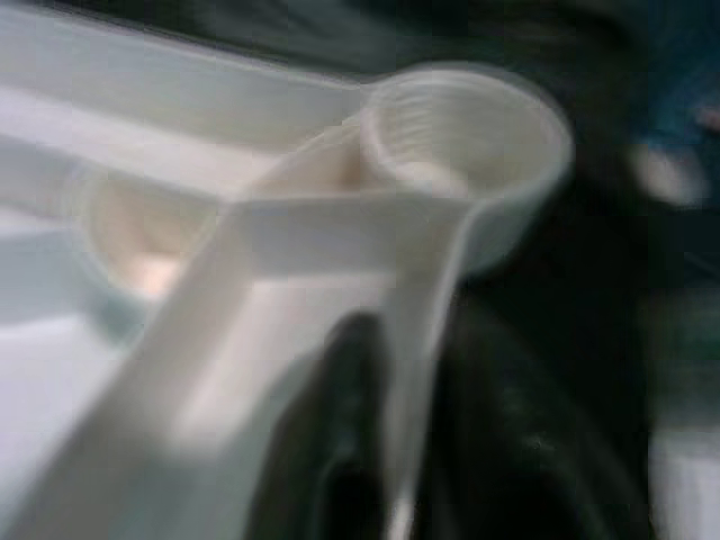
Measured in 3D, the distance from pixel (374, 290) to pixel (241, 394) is 0.045 m.
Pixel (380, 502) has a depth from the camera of 0.064 m.
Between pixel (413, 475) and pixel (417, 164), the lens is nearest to pixel (413, 475).
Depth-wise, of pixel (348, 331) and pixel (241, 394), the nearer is pixel (348, 331).
